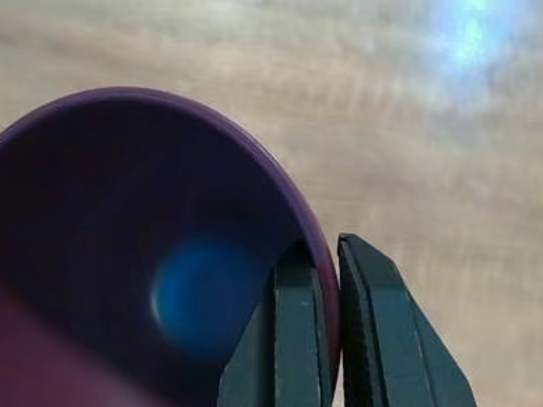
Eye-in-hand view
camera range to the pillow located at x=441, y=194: no pillow in this image
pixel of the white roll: no white roll in view
deeper of the surface at x=358, y=9 and the surface at x=268, y=126: the surface at x=358, y=9
nearer the camera, the surface at x=174, y=266 or the surface at x=301, y=101: the surface at x=174, y=266
